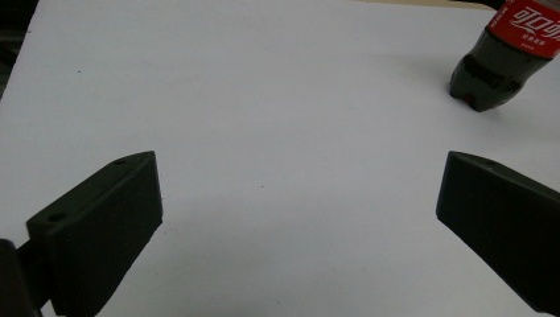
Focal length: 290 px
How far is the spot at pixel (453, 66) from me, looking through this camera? 35.0 cm.
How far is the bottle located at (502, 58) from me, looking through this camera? 25.2 cm.
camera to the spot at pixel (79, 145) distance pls 17.1 cm.
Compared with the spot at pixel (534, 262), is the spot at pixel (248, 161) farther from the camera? Yes.
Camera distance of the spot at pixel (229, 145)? 19.6 cm.
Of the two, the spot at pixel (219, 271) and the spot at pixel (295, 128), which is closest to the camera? The spot at pixel (219, 271).
